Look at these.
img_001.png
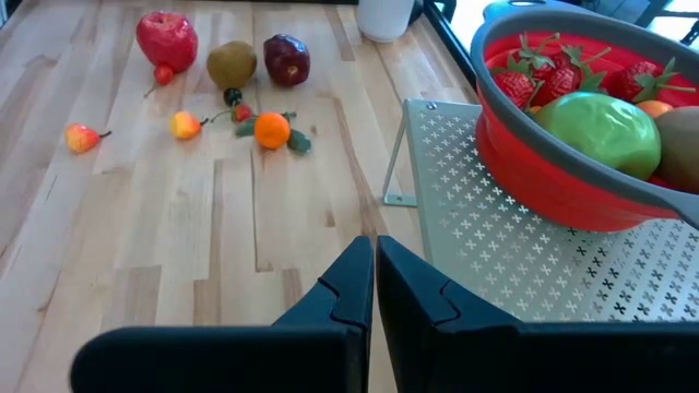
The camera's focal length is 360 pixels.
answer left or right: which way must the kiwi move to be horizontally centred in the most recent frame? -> Right.
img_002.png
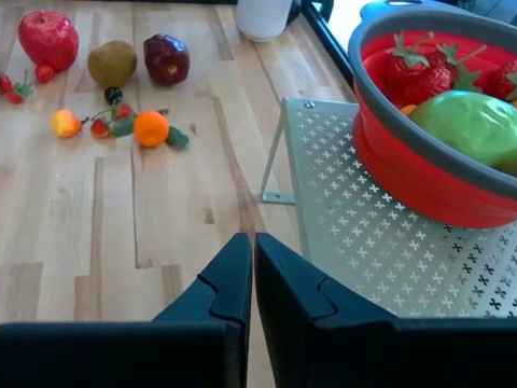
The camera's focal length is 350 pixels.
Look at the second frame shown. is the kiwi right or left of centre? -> Left.
